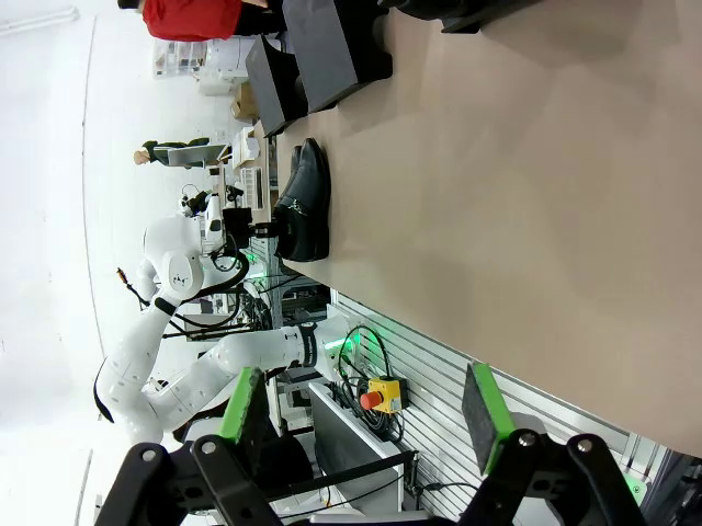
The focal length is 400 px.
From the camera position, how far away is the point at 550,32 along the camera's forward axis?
0.305m

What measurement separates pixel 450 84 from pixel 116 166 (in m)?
5.384

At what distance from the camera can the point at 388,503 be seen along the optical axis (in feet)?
2.936

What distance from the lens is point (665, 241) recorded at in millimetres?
242

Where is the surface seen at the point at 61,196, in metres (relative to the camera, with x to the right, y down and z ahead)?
(-3.858, -0.987, 4.256)

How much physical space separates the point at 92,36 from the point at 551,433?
6.512 m

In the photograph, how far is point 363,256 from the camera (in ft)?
2.399

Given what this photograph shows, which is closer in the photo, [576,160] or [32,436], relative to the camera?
[576,160]

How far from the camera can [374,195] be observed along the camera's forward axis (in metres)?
0.668

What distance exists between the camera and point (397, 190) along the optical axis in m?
0.600

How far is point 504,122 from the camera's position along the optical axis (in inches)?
15.21

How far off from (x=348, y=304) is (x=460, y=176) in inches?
28.91

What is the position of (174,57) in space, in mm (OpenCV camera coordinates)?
(-2349, -2835, 4405)

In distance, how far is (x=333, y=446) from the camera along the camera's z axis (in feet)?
4.113

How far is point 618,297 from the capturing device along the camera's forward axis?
0.949 ft

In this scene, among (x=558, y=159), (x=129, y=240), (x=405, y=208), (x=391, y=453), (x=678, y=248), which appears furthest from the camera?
(x=129, y=240)

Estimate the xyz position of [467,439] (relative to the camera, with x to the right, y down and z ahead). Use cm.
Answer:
(22.4, 32.7, 70.1)

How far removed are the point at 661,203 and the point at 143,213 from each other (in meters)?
5.494

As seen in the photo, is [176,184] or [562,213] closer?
[562,213]

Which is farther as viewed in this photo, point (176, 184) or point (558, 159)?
point (176, 184)

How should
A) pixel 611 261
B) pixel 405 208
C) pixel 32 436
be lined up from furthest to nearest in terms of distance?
1. pixel 32 436
2. pixel 405 208
3. pixel 611 261

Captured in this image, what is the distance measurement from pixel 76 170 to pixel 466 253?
557.8 centimetres

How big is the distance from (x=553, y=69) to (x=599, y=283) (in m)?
0.206
